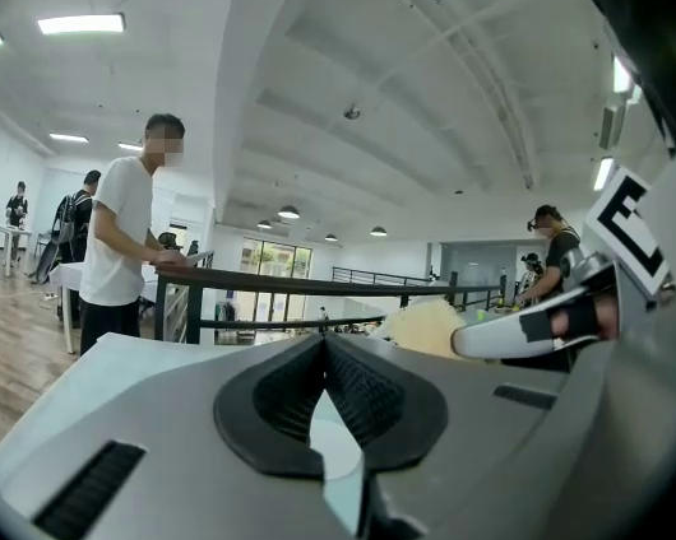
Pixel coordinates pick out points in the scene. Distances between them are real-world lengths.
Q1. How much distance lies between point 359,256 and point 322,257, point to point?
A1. Roughly 127 cm in a straight line.

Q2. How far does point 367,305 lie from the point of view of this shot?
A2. Around 630 cm.

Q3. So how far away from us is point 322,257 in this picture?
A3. About 653 cm from the camera.

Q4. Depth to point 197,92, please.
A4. It's about 181 cm away.

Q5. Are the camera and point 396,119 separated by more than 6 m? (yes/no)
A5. No.

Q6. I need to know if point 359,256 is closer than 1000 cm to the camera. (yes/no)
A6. Yes.

